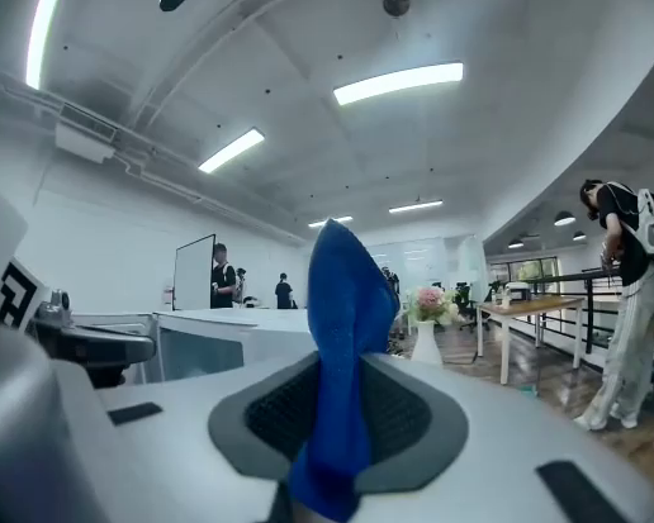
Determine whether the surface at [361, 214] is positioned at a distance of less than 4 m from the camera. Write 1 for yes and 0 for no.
0

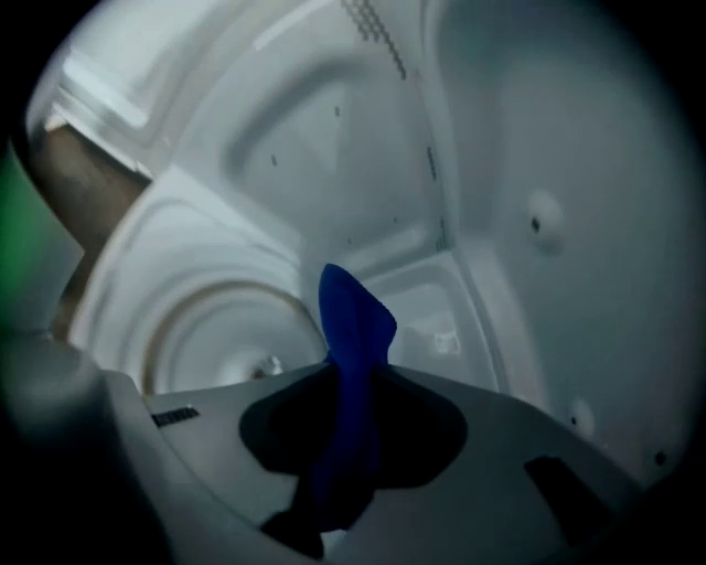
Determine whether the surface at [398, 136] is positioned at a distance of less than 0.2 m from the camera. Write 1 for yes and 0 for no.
1

